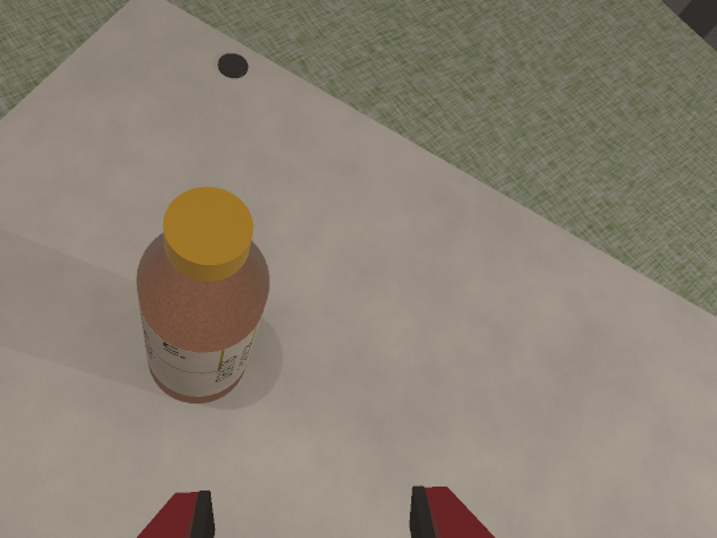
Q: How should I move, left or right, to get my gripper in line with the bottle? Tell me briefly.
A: Easy: left.
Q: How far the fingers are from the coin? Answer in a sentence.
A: I estimate 350 mm.
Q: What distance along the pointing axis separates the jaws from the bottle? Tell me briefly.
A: Around 101 mm to go.
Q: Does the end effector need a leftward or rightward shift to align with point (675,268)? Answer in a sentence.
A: I'm going with right.
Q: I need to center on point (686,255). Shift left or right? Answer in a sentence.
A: I'd say right.
